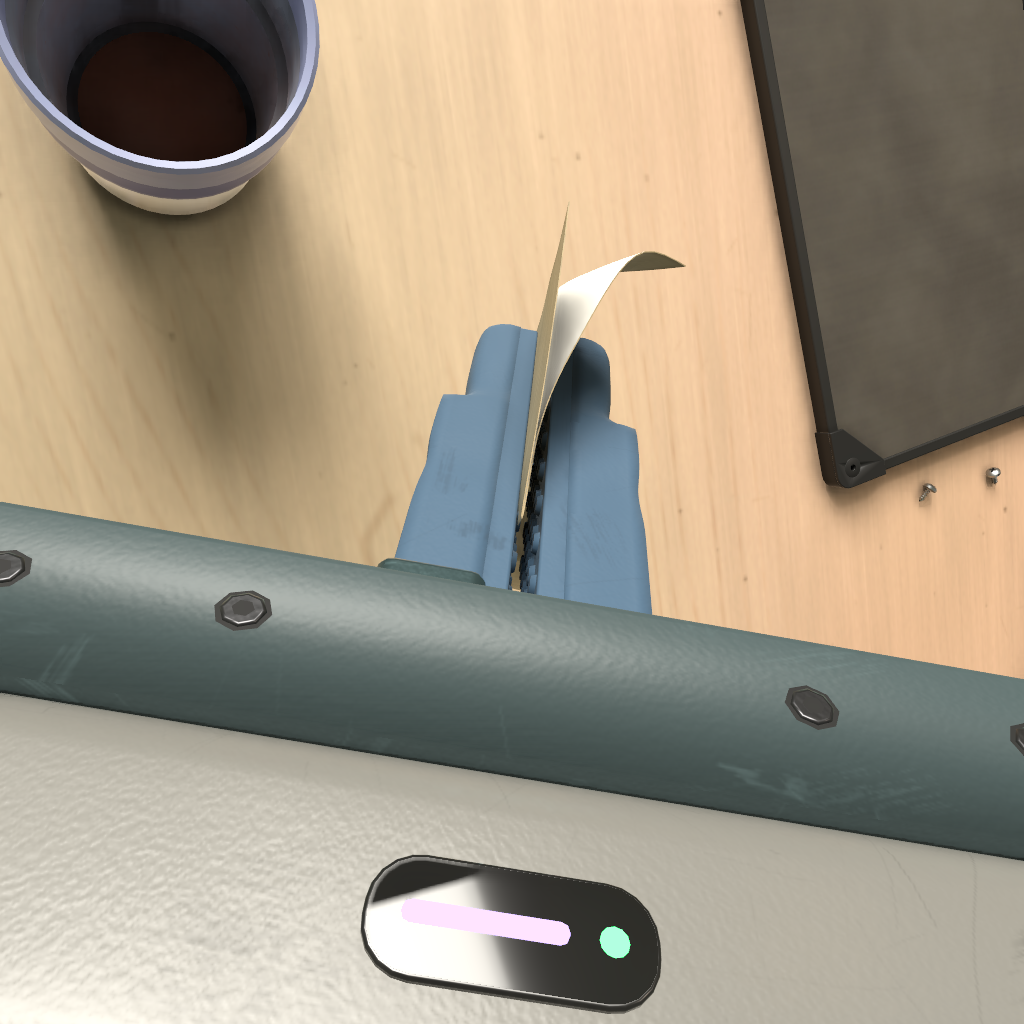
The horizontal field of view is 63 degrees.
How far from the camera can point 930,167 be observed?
0.486 meters

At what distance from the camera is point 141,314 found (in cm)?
35.1

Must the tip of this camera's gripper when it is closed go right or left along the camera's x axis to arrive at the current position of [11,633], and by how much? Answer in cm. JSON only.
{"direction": "left", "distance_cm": 4.5}

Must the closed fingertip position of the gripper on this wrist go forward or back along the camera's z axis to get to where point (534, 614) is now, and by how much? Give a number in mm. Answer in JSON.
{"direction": "back", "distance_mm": 85}

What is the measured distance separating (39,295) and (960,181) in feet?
1.629

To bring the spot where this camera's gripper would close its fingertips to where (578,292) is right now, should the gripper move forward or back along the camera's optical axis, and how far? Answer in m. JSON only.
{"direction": "back", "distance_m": 0.034}

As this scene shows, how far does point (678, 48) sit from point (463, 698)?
1.475ft

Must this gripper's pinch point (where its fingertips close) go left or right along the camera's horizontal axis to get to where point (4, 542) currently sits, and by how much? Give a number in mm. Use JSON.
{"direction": "left", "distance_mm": 50}

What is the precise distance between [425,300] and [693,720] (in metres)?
0.350

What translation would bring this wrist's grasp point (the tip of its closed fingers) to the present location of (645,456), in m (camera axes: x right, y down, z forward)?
(0.067, -0.004, 0.287)

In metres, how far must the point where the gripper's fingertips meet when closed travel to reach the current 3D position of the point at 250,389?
0.243

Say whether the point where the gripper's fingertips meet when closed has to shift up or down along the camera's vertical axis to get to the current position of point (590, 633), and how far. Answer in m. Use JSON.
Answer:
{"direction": "down", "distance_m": 0.037}

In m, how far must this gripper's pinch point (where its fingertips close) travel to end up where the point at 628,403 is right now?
0.286

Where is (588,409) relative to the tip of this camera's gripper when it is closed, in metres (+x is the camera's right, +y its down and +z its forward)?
(0.007, 0.010, -0.028)

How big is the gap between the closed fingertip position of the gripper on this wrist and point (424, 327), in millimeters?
246

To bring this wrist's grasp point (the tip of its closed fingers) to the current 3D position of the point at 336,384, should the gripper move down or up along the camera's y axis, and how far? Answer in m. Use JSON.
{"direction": "up", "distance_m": 0.033}

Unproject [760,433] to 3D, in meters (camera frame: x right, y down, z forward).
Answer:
(0.141, -0.045, 0.474)

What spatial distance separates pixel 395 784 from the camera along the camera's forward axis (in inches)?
2.37

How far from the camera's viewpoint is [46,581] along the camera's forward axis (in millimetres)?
71

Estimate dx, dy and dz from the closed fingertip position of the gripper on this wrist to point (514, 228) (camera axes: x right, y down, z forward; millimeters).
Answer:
(-4, -112, 245)
